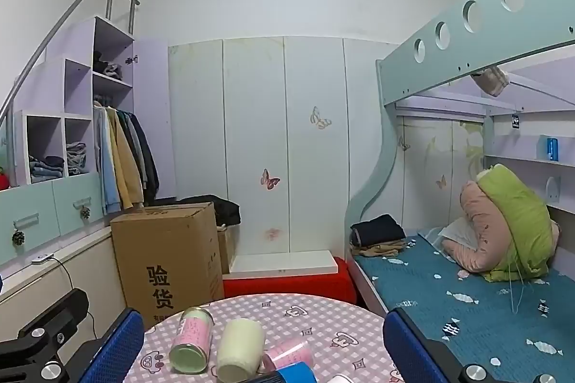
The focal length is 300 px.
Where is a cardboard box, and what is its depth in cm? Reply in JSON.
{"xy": [227, 234], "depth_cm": 175.0}
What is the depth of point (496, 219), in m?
1.167
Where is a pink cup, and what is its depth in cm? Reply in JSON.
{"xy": [293, 351], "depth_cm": 44.0}
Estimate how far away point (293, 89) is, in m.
1.747
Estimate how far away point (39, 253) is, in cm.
90.3
